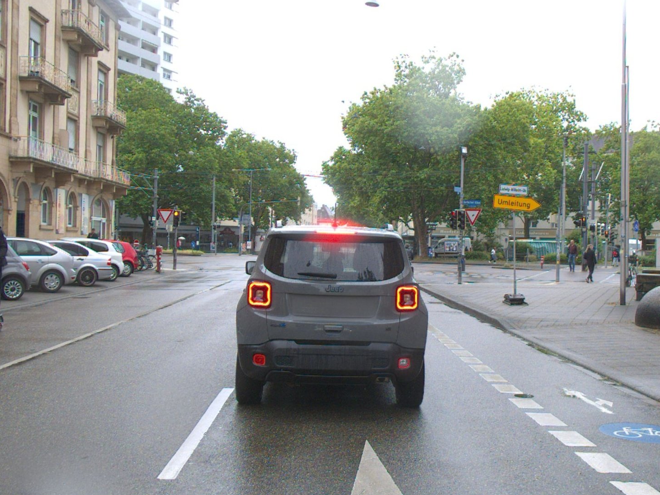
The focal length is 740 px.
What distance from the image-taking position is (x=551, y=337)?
1264cm

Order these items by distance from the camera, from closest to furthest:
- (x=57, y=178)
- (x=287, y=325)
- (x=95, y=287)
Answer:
1. (x=287, y=325)
2. (x=95, y=287)
3. (x=57, y=178)

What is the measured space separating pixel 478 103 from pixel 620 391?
2633 inches

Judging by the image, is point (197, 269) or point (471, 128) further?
point (471, 128)

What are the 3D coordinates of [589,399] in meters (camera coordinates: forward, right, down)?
(7.62, 2.72, 1.52)

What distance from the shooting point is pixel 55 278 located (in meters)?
22.1

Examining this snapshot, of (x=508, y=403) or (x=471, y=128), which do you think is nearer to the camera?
(x=508, y=403)

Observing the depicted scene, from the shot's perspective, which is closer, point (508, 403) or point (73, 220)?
point (508, 403)

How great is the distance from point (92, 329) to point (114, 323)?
1.14 meters

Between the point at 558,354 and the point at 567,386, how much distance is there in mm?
2767

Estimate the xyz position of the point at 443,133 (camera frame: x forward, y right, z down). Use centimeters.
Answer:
(7135, 1101, -1058)

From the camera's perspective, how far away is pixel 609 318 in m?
14.7

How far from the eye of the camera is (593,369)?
949 centimetres

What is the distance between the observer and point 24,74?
34145mm

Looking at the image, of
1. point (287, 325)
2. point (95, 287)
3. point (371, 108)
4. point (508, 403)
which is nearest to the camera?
point (287, 325)

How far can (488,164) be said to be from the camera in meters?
71.8

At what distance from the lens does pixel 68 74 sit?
39977 millimetres

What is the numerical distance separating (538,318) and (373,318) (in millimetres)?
9546

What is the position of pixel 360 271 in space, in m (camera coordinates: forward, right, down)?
(7.87, 0.33, 0.25)

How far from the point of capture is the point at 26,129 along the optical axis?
114 feet

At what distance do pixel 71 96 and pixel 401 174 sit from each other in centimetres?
4197

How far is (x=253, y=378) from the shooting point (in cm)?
652

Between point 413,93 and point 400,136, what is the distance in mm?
4799
